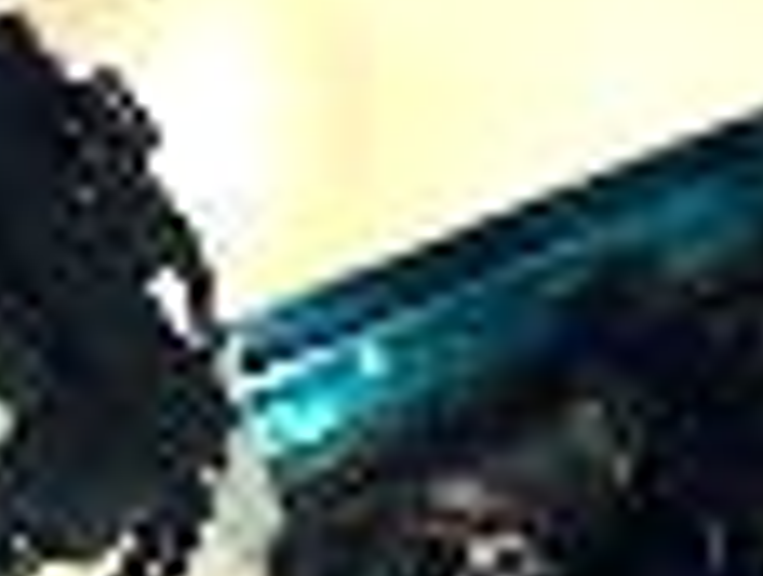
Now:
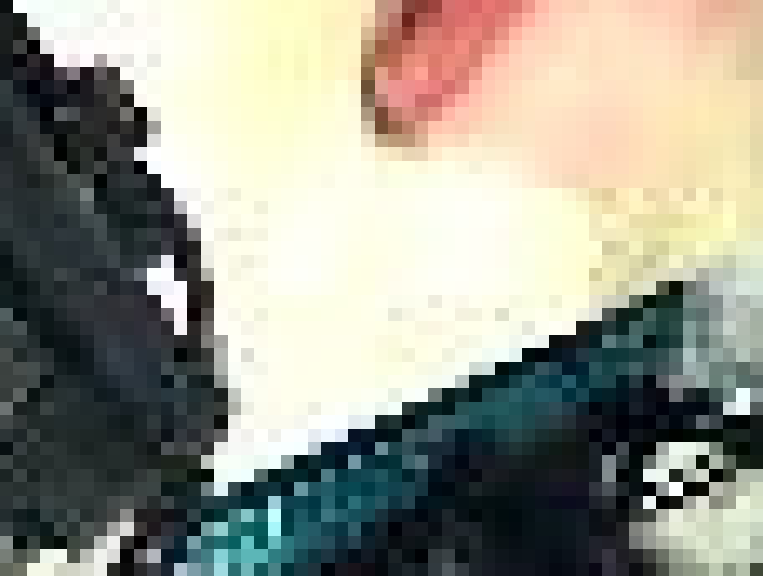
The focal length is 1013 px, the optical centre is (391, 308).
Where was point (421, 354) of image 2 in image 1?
[575, 141]
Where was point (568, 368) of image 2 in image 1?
[746, 178]
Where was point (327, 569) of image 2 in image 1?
[441, 423]
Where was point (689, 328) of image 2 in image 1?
out of view
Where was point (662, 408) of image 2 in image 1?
out of view
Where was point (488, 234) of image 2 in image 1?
out of view
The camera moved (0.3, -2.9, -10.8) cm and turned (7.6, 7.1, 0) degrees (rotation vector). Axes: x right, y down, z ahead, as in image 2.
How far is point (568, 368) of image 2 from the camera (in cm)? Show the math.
Same point in image 1: (746, 178)
Lens distortion: too large to triangulate
Depth ≈ 54.1 cm
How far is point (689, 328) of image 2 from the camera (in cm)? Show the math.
Same point in image 1: out of view, so can't triangulate
Depth ≈ 58.8 cm
